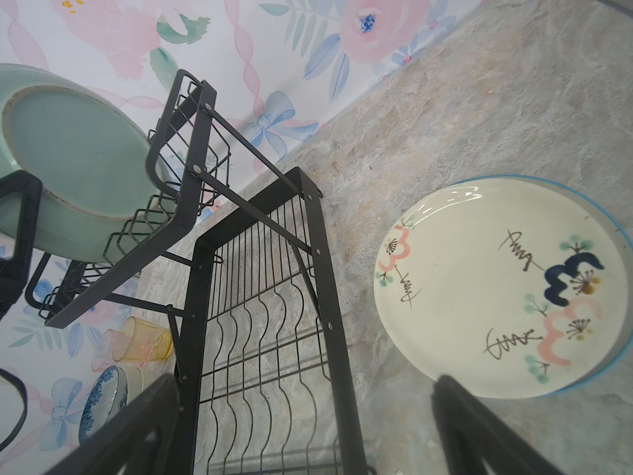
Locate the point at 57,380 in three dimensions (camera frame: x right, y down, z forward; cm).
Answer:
(-65.2, 33.8, 63.8)

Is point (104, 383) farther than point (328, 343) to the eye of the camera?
Yes

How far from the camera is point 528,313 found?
24.2 centimetres

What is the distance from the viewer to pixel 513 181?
27.9 cm

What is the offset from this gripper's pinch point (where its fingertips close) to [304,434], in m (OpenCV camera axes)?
(-0.010, 0.176, 0.232)

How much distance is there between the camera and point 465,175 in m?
0.342

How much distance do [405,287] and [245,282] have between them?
0.309 metres

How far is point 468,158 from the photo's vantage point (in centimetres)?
34.7

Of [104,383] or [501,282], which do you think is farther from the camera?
[104,383]

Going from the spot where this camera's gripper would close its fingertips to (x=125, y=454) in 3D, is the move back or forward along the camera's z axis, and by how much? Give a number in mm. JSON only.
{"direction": "back", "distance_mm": 29}

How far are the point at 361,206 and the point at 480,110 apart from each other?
0.636ft

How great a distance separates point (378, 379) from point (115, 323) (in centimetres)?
85.7

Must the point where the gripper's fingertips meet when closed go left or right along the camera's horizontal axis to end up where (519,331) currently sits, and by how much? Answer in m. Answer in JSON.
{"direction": "right", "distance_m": 0.182}

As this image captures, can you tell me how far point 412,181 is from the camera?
0.381 metres

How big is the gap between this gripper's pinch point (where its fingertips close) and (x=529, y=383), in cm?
21.8

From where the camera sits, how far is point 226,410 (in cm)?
41.2

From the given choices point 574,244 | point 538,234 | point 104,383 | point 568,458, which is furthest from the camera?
point 104,383

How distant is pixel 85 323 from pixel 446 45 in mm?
1061

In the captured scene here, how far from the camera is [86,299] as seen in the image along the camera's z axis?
26.0cm

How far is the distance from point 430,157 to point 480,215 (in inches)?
4.66

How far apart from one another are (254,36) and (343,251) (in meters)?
0.373

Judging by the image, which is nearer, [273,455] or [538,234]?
[538,234]

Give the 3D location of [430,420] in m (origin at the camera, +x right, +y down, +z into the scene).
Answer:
(0.110, 0.167, 0.264)

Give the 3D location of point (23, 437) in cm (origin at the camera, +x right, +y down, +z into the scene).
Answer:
(-64.8, 41.6, 55.5)

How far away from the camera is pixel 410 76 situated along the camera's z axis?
18.35 inches

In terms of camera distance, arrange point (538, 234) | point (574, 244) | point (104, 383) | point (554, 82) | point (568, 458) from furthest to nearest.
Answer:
point (104, 383)
point (554, 82)
point (538, 234)
point (574, 244)
point (568, 458)

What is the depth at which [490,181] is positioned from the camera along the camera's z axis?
0.969ft
